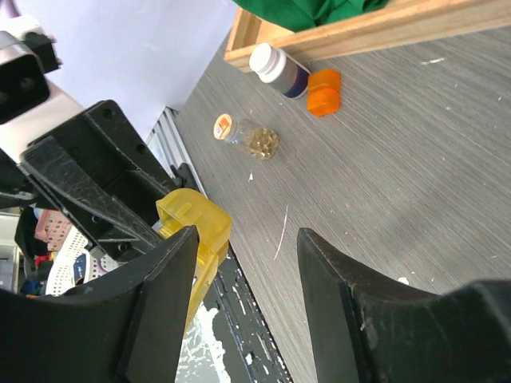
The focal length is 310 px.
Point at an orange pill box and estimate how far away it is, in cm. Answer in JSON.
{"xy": [323, 85], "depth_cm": 41.9}
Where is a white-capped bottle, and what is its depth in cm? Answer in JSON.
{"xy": [277, 69], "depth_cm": 42.3}
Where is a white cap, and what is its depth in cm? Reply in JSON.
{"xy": [263, 57], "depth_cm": 41.8}
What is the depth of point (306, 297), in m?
0.12
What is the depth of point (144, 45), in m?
0.68
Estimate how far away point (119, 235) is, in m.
0.22
